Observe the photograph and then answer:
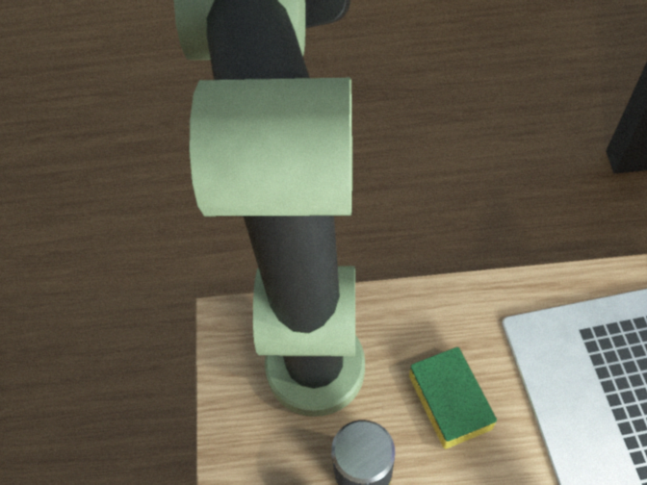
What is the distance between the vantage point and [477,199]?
2083mm

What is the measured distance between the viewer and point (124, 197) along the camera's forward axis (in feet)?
7.021

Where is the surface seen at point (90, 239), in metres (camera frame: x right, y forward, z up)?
(-0.644, 2.076, 0.009)

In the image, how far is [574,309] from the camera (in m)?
1.059

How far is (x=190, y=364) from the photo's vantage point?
6.162 feet

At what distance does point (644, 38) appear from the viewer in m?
2.347

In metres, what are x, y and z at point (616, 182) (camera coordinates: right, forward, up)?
(0.802, 2.090, 0.165)

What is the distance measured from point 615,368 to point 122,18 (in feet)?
6.703

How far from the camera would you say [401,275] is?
6.483 ft

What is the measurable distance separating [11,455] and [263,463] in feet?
3.489

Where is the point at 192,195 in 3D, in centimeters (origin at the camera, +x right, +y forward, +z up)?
(-37.3, 213.3, 13.2)

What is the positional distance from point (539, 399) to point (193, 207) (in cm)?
132.7

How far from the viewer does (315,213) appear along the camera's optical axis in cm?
56.4

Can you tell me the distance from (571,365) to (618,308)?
113mm

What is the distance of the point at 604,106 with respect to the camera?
222.4 cm

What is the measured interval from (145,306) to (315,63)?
3.083 ft

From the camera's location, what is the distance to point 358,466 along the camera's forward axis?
2.845 ft

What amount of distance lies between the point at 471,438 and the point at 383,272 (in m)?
1.014

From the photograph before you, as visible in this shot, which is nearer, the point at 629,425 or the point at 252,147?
the point at 252,147
